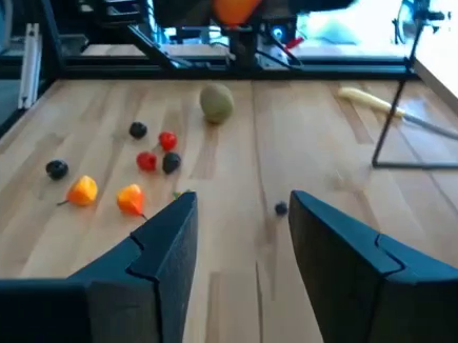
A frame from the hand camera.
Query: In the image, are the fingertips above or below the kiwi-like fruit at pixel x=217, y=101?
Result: below
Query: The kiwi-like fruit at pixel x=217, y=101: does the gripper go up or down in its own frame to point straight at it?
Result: down
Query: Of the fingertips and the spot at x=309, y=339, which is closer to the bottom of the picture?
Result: the spot at x=309, y=339
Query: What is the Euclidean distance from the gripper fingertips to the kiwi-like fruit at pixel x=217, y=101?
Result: 0.409 metres
